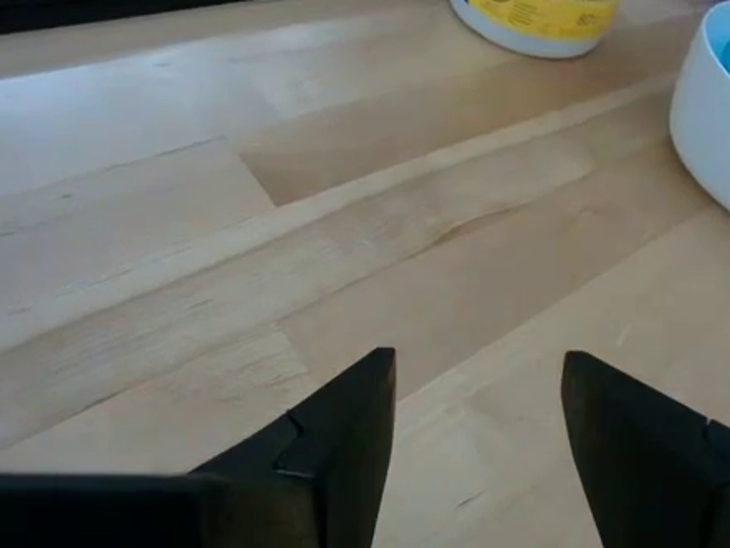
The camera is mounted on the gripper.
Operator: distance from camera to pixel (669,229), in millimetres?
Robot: 239
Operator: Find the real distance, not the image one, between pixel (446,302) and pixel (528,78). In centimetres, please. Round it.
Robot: 17
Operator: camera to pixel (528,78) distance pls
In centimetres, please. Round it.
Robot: 30
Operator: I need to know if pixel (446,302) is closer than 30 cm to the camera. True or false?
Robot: true
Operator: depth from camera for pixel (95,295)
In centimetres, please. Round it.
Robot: 18
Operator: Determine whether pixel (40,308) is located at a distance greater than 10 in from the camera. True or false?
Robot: false
